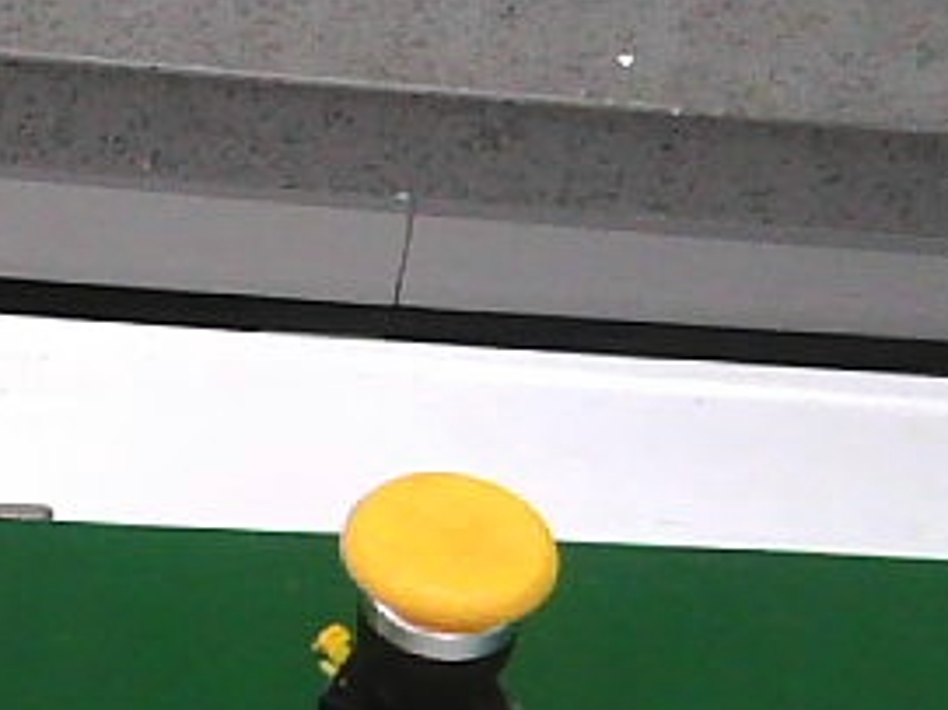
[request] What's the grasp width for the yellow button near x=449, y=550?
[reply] roughly 3.6 centimetres
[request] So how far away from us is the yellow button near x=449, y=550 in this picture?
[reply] roughly 29.0 centimetres
